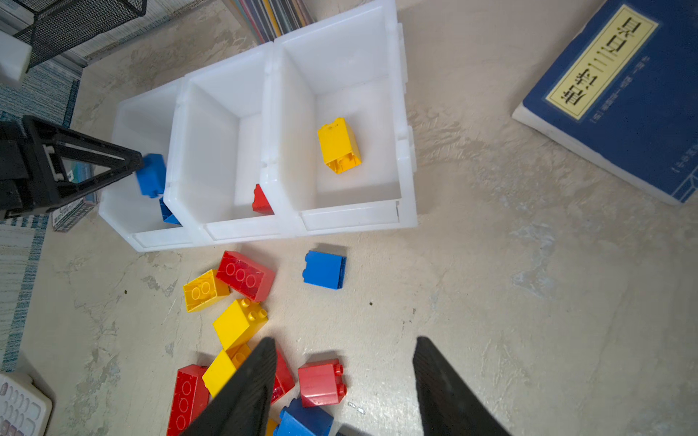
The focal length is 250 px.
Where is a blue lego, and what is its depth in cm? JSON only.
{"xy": [323, 273], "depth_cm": 25.2}
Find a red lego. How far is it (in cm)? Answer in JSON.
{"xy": [323, 388], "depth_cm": 23.1}
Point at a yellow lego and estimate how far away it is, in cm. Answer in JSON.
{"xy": [338, 140], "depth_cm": 24.8}
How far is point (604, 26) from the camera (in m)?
0.20
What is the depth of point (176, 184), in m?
0.26
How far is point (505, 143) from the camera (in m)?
0.23
